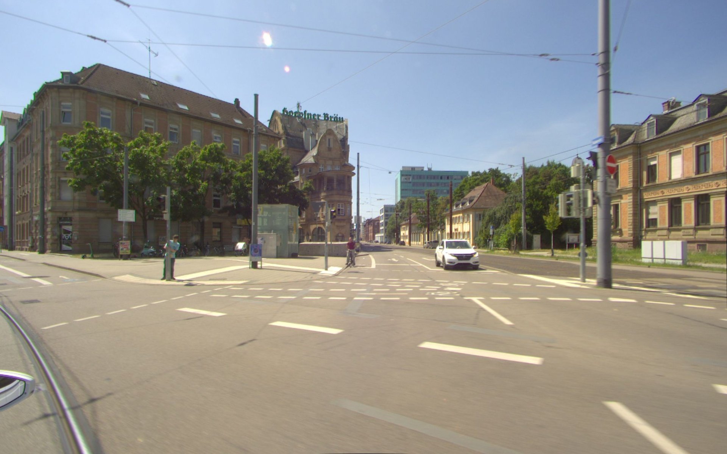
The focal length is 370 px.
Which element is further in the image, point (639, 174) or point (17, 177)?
point (17, 177)

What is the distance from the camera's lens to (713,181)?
100 feet

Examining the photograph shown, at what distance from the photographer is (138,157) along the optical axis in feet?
95.9

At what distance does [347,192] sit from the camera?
60.6 meters

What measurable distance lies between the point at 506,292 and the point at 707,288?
7.49m

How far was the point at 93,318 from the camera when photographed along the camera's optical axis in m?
7.32

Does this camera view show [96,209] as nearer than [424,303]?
No

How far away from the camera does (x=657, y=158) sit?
3610 centimetres

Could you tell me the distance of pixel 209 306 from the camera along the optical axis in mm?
8792

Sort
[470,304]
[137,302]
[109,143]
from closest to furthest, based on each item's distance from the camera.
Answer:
[470,304]
[137,302]
[109,143]

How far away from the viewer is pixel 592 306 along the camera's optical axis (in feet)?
27.0

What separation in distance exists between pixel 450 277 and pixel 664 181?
32.2 m

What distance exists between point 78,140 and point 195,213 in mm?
10589

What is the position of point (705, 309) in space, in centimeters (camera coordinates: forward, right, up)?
(796, 732, -156)

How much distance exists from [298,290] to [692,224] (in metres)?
37.0

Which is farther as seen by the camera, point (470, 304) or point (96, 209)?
point (96, 209)

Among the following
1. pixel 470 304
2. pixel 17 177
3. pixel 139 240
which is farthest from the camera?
pixel 17 177

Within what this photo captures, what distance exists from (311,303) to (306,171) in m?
58.1

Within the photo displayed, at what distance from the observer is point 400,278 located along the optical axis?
1603 cm

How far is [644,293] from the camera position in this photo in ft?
34.7

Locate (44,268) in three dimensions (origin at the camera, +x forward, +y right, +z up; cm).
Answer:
(2036, -1747, -184)

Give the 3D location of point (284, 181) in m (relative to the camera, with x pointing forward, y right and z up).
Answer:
(40.61, -8.69, 5.55)

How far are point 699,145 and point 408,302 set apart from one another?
3695 cm
